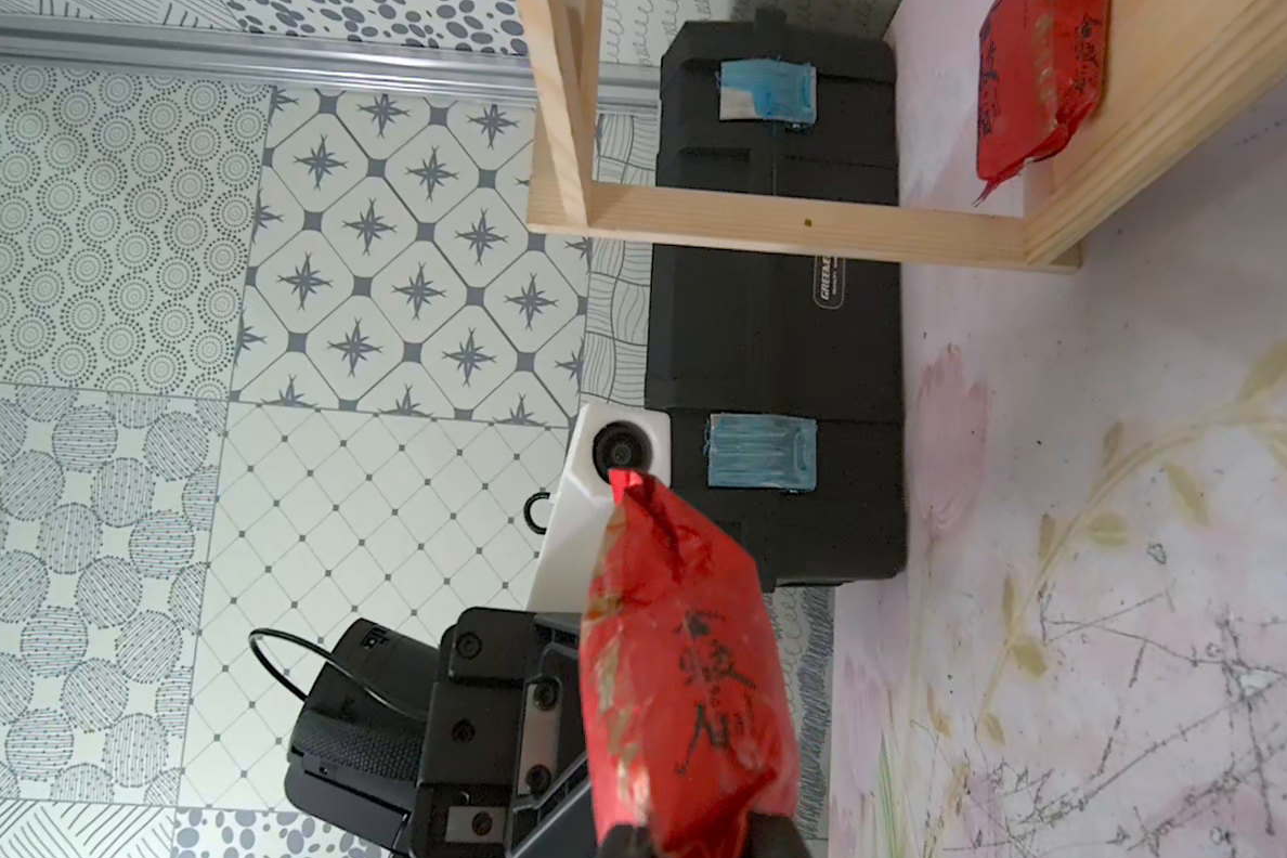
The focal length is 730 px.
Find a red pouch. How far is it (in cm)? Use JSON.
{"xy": [1044, 26], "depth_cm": 25.6}
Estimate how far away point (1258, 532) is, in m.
0.208
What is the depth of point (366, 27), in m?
0.699
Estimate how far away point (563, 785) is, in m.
0.187
